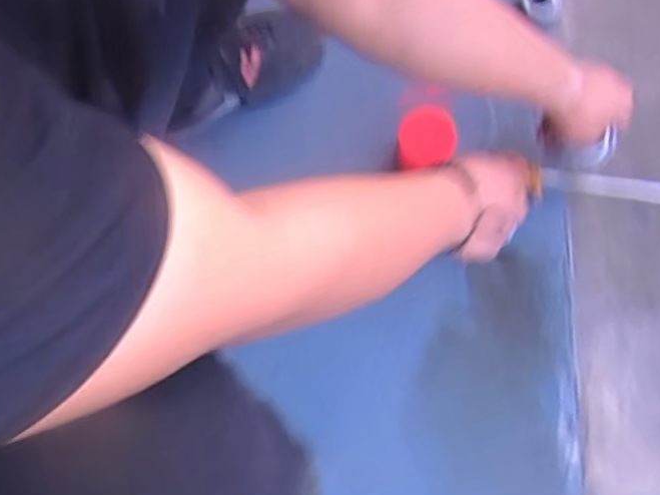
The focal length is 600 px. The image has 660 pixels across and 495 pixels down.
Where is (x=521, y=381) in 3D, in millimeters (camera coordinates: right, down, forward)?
(201, 140, 636)

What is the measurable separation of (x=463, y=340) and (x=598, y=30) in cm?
43.5

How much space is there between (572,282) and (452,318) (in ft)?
0.45

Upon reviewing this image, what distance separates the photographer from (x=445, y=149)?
0.66 metres

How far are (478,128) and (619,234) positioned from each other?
0.657ft

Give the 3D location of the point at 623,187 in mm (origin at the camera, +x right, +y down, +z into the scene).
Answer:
(321, -65, 663)

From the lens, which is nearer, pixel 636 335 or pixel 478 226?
pixel 478 226

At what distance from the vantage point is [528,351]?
2.110ft

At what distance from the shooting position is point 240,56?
67.6 centimetres

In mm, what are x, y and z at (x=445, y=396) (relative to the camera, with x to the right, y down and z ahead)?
(121, 156, 634)

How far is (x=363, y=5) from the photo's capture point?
1.438 feet

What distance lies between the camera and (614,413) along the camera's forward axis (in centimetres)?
62.2

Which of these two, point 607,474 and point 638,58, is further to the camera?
point 638,58

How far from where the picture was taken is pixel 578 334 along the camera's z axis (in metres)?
0.65

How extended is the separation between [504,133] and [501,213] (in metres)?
0.22

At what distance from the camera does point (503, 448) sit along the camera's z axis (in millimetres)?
616

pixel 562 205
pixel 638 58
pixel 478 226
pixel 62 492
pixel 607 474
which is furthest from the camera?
pixel 638 58

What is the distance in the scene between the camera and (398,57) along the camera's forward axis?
486 mm

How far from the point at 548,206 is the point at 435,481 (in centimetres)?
31.9

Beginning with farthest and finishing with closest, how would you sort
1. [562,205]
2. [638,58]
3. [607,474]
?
[638,58] > [562,205] > [607,474]

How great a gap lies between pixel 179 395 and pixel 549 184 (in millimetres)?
549

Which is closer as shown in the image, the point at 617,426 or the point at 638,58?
the point at 617,426

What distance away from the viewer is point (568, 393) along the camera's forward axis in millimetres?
633
